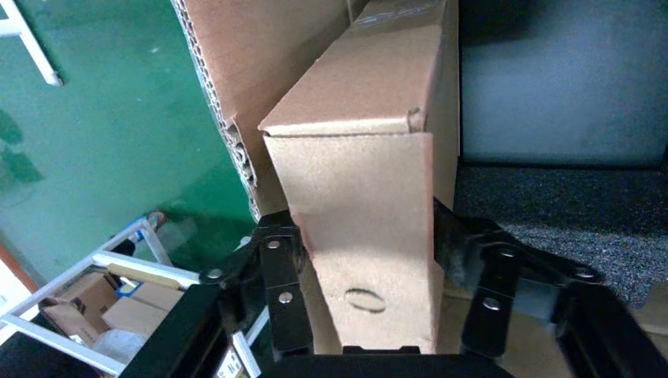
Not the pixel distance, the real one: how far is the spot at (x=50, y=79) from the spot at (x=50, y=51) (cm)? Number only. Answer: 9.8
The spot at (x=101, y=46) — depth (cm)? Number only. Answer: 90.7
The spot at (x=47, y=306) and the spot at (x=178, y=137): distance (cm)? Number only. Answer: 67.8
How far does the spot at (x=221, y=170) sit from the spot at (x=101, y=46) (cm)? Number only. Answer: 44.8
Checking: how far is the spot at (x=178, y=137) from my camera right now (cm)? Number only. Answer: 99.6
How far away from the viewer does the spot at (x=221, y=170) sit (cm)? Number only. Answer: 101.1
